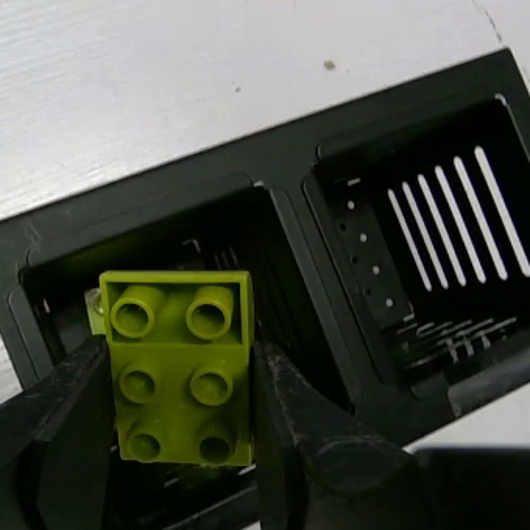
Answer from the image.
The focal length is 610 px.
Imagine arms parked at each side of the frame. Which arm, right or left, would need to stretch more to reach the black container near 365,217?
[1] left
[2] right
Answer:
[1]
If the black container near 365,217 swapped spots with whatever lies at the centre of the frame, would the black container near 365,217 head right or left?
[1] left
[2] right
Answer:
[1]
